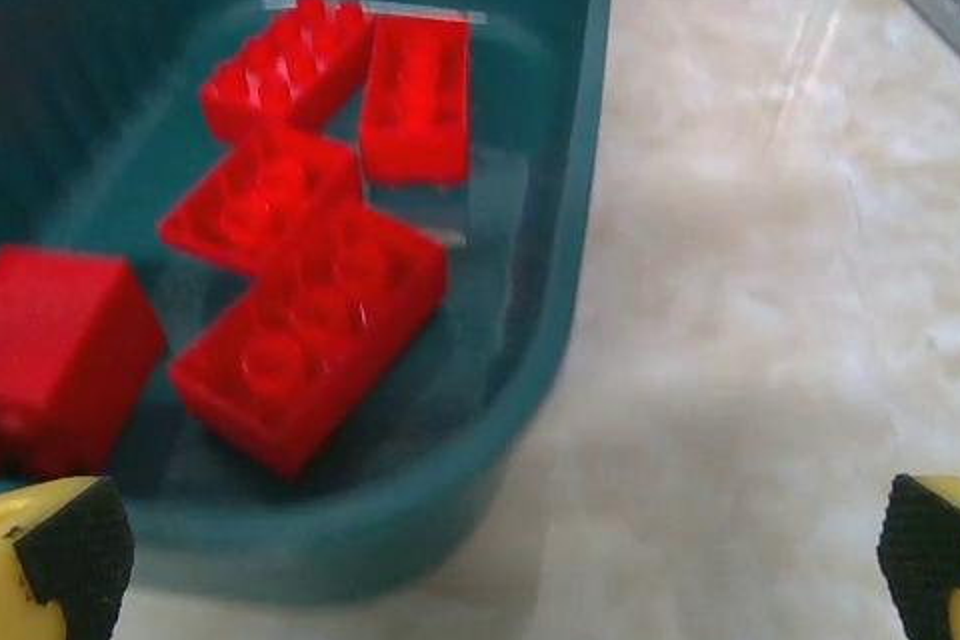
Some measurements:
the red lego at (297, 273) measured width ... 0.04 m
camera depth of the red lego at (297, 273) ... 0.19 m
